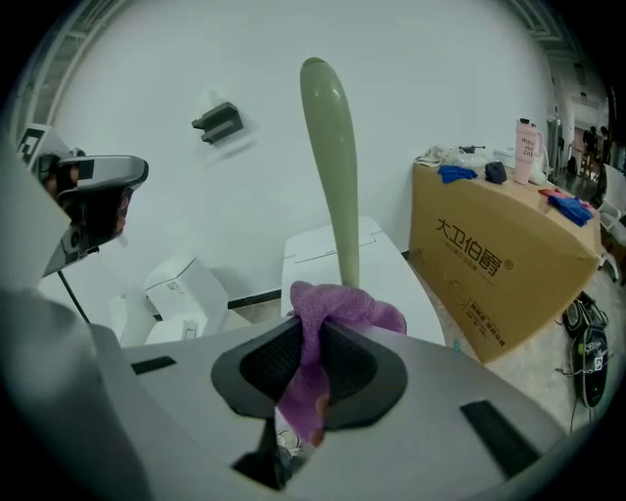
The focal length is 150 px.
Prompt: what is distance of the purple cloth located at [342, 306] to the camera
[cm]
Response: 10.6 centimetres

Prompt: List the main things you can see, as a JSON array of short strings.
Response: ["purple cloth", "long pale green handle-like object", "large cardboard box", "pink tumbler", "blue cloths", "white boxy object", "black device on the wall", "black gripper fingers"]

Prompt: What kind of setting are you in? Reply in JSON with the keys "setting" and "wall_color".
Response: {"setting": "indoor room", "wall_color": "white"}

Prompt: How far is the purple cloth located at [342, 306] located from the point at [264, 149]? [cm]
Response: 62.6 centimetres

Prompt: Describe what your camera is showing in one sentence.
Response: My gripper is holding a purple cloth against a long pale green handle-like object in a white-walled room, with a large cardboard box carrying assorted items on the right.

